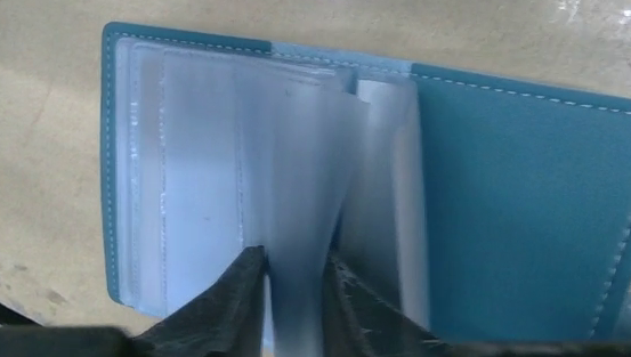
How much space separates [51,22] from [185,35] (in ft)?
0.170

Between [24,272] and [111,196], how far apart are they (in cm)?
6.8

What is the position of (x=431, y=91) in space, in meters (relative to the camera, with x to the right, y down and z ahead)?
(0.030, -0.023, 0.131)

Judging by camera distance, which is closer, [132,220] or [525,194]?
[525,194]

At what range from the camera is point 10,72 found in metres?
0.175

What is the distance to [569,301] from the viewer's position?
131 millimetres

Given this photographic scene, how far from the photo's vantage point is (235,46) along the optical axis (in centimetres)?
14.8

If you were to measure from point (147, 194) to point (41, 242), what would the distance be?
0.067 meters

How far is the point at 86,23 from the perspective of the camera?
0.161 m

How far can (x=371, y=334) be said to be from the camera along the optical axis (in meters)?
0.081

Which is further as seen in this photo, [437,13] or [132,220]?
[132,220]

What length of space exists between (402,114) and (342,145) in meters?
0.017

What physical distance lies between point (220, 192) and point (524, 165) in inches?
3.31

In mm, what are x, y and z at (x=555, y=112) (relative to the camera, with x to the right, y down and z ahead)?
(59, -16, 123)

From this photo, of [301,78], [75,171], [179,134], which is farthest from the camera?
[75,171]

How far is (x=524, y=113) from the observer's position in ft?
0.411

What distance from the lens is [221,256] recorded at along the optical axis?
0.505 ft

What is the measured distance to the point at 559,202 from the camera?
0.126m

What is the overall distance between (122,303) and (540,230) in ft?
0.478

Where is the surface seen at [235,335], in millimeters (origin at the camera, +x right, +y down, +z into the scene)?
(-13, 25, 79)

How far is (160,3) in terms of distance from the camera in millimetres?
151

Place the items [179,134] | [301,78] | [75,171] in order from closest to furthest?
[301,78]
[179,134]
[75,171]

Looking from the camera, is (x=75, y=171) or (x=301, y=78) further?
(x=75, y=171)
